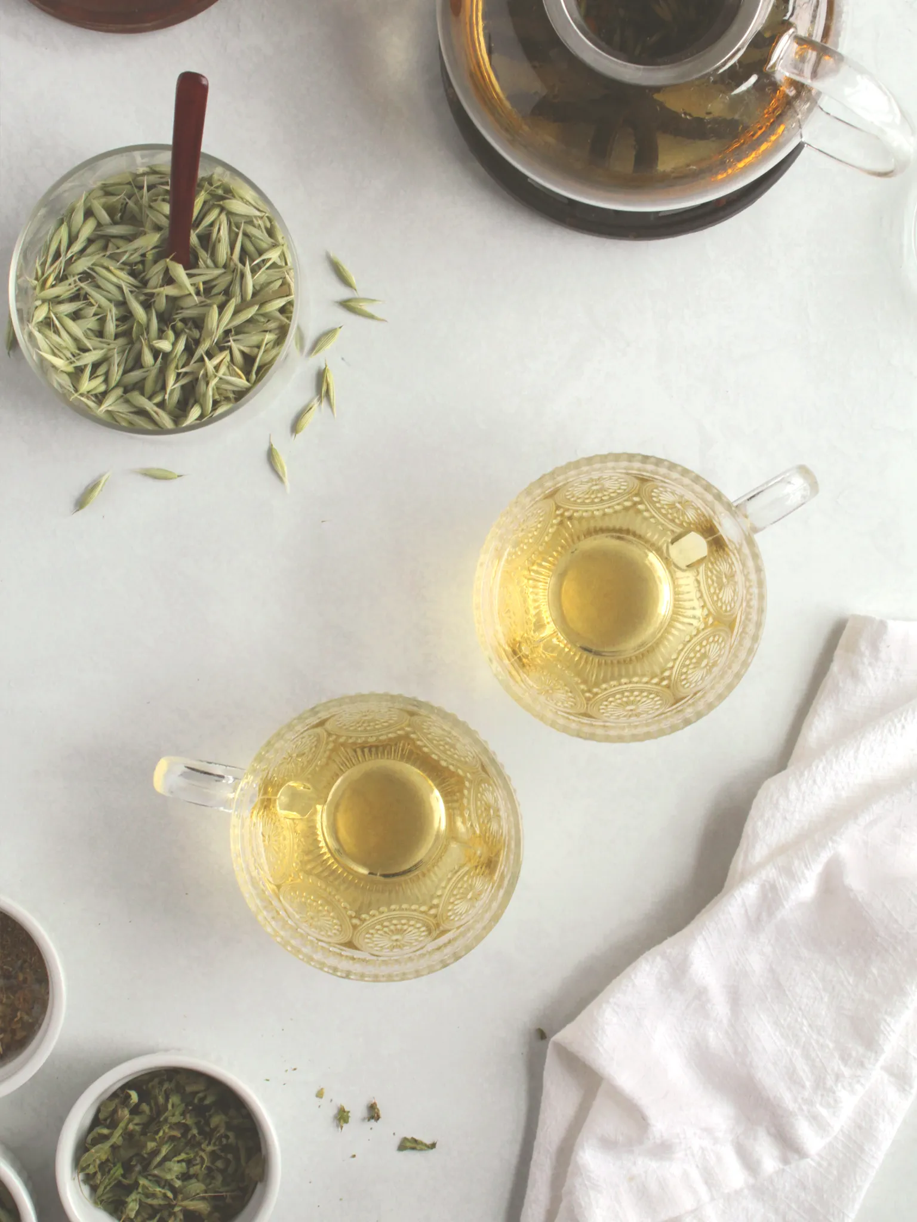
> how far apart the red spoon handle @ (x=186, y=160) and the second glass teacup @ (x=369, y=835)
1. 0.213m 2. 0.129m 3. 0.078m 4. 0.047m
1.
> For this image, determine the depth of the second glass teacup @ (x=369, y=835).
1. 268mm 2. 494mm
2.
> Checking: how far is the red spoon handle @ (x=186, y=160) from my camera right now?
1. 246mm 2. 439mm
2.
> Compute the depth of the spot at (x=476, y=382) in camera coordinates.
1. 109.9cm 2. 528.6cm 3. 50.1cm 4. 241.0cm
3.
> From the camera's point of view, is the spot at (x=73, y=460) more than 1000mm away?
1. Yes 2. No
2.
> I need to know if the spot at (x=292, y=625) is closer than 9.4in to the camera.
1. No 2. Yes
1.
